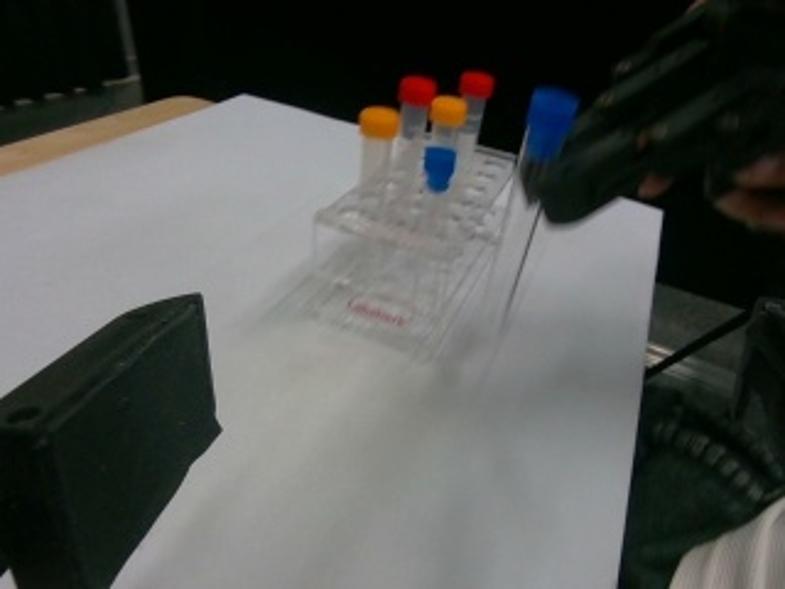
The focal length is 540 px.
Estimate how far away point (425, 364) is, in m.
0.31
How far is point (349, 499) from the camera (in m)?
0.23
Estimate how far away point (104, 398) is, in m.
0.06
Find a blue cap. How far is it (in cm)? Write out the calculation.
Pixel: (553, 104)
Opposite edges: (527, 117), (567, 130)
Apparent span = sqrt((567 - 527)^2 + (130 - 117)^2) = 42 px
Real span: about 1.5 cm
Distance from the camera = focal length * real span / apparent span = 540 * 1.5 / 42 = 19.3 cm
